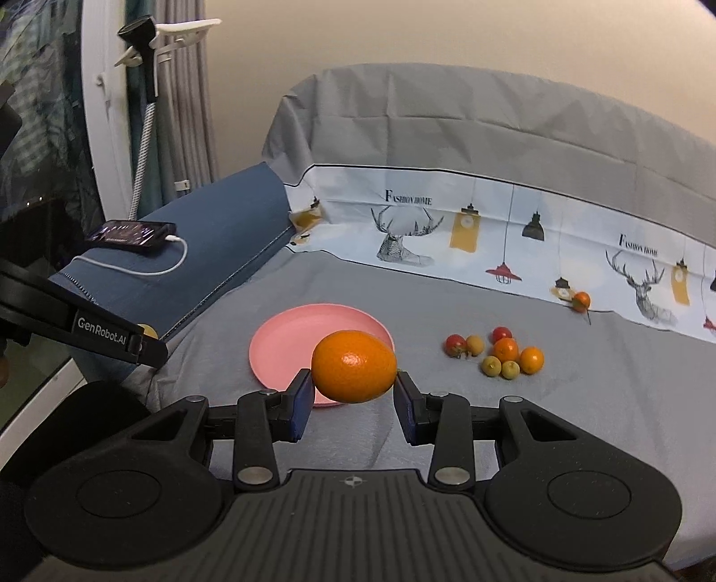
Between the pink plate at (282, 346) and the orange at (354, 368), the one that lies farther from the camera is the pink plate.
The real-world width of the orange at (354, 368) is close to thirty-six millimetres.
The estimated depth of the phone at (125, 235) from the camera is four hundred sixteen millimetres.
